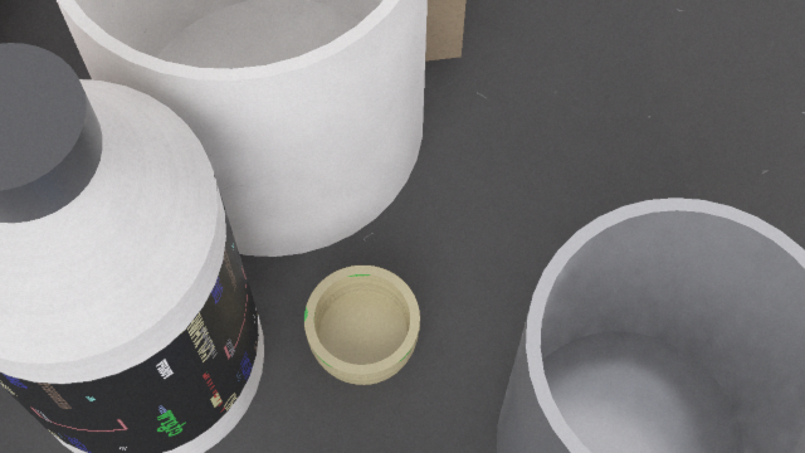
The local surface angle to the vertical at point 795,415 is 0 degrees.
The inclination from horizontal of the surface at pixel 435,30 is 90 degrees.
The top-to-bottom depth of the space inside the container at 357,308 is 0.01 meters.
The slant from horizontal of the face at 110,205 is 54 degrees.
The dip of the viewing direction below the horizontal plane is 66 degrees.
